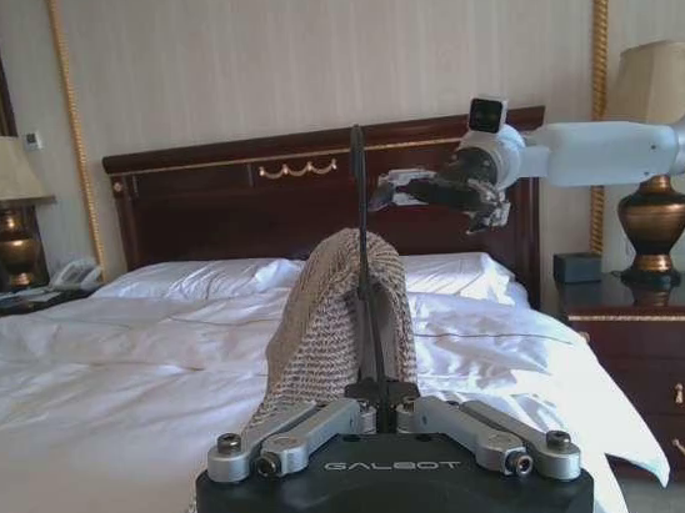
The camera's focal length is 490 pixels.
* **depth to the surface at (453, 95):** 1.9 m
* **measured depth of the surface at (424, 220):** 2.0 m
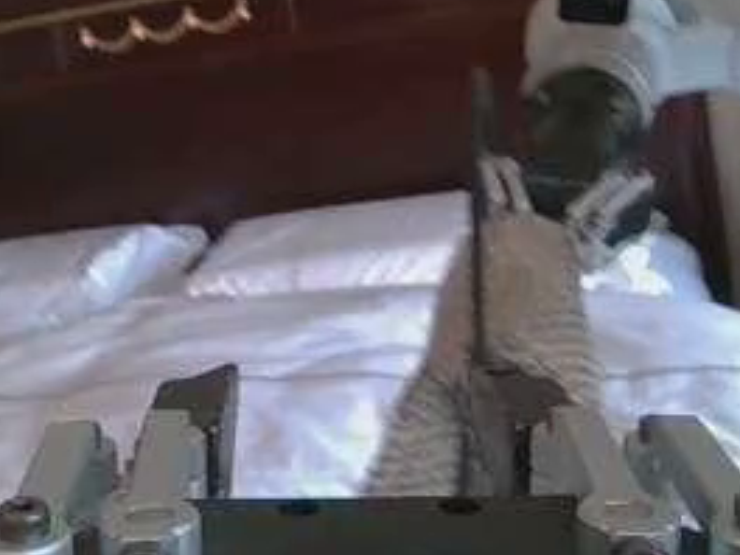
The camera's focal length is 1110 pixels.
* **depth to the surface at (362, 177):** 2.1 m
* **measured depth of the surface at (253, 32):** 2.0 m
